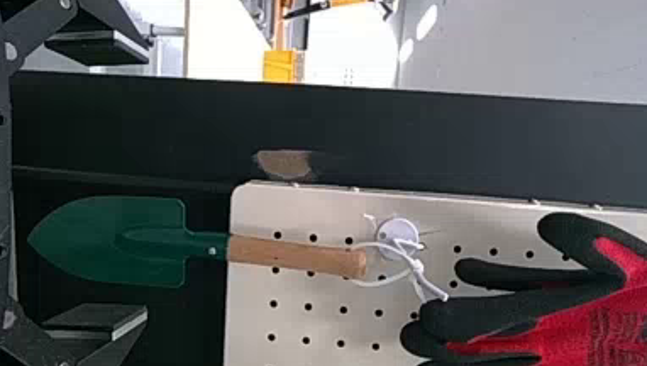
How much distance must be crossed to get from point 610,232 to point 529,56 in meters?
3.26

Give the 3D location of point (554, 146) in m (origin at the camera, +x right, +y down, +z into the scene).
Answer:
(0.207, -0.033, 0.329)

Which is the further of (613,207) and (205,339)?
(205,339)

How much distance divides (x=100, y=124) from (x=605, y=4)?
335.8 cm

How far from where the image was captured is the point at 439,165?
13.23 inches

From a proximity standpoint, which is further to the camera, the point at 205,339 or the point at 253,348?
the point at 205,339

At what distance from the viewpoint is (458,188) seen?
0.34m

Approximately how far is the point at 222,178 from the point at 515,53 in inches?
130.69

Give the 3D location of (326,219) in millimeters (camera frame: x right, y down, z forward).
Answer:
(2, 29, 295)

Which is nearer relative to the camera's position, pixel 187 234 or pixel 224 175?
pixel 187 234

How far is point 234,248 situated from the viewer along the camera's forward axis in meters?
0.25

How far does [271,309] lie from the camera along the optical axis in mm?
303

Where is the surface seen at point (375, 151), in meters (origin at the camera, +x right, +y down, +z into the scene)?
(0.047, -0.029, 0.339)

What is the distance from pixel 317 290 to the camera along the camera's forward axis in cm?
30.1

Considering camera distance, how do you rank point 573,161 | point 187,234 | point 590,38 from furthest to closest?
point 590,38, point 573,161, point 187,234

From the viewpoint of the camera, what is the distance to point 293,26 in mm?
4348

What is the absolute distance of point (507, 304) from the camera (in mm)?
193

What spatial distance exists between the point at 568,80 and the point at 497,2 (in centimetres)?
97.5

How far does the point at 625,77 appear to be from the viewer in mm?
2632

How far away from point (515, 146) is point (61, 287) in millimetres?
446

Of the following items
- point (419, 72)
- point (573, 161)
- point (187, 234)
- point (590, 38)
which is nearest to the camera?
point (187, 234)

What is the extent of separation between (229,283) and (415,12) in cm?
468.7

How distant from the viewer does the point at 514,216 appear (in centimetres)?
29.3
